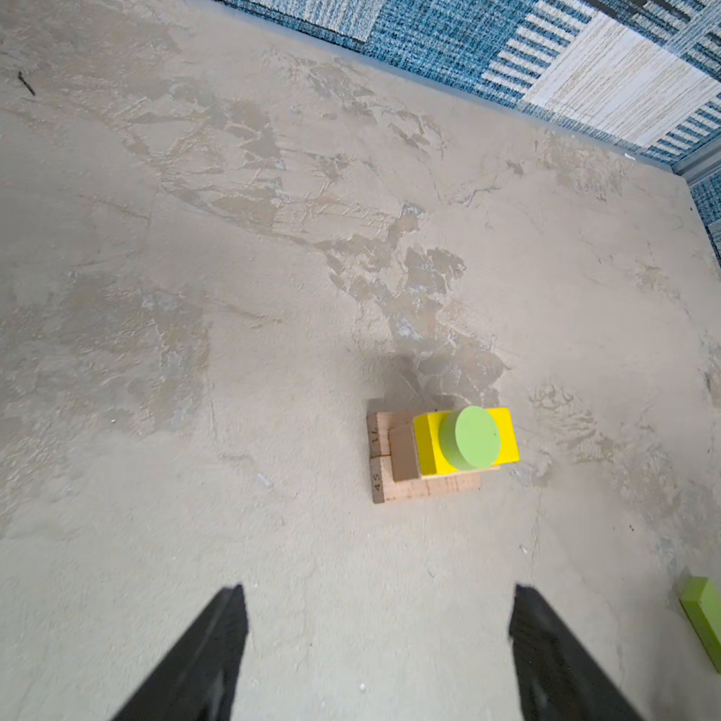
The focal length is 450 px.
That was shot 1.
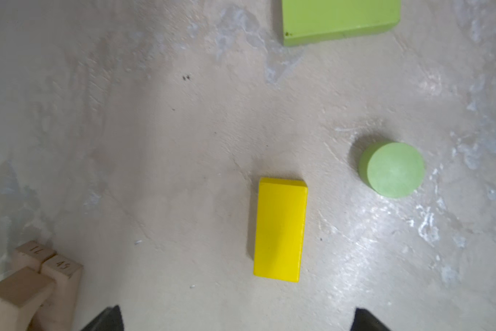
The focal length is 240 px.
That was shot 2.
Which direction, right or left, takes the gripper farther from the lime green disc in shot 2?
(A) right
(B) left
(B) left
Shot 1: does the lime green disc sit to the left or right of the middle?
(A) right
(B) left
(A) right
